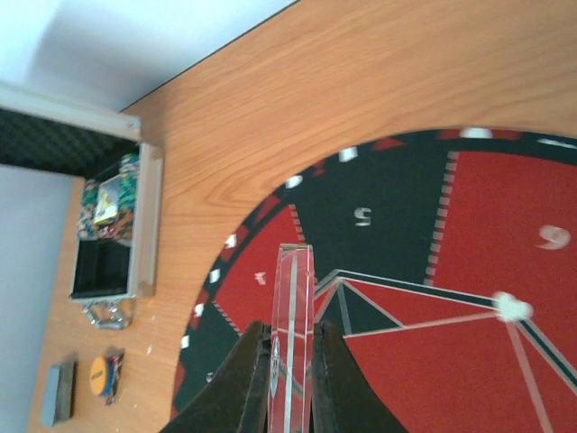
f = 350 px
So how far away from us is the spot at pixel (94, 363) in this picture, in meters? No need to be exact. Its depth is about 0.49 m.
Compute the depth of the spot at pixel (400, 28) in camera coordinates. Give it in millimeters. About 274 mm.
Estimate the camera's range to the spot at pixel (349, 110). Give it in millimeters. Its depth is about 293 mm.
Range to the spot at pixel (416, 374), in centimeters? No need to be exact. Approximately 22 cm.
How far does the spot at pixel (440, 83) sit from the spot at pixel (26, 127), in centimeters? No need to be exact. It comes to 48 cm.
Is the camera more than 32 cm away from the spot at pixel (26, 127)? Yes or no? yes
